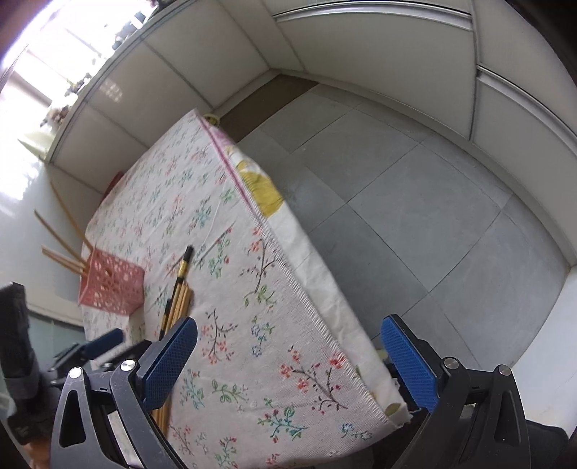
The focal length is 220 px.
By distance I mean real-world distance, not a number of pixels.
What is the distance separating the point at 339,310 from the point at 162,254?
261mm

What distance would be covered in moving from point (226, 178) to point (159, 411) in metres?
0.315

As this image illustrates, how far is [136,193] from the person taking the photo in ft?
1.463

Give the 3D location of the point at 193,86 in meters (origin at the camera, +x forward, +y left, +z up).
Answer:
(0.799, 0.483, 0.842)

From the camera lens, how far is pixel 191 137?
0.389 metres

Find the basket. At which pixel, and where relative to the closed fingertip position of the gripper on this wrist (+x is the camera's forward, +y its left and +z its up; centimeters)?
(112, 285), offset (10.8, 25.2, -0.8)

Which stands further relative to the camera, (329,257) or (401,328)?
(329,257)

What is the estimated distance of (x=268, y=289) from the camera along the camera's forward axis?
0.181 metres

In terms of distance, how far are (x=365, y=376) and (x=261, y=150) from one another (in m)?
0.803

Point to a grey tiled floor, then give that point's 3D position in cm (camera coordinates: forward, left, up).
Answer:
[415, 217], at (44.3, -28.5, 8.4)

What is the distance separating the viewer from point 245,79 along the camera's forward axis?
2.991 feet

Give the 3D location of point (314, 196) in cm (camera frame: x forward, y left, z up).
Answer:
(58.3, -6.6, 15.4)

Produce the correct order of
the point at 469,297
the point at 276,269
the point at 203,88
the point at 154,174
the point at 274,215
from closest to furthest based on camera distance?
the point at 276,269
the point at 274,215
the point at 469,297
the point at 154,174
the point at 203,88

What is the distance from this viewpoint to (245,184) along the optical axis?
0.787ft

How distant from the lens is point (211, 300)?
211 millimetres

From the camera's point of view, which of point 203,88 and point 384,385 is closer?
point 384,385

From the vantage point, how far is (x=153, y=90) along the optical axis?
2.297 feet

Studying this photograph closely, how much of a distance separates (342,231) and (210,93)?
40.07 inches

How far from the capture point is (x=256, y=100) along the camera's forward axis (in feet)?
3.109
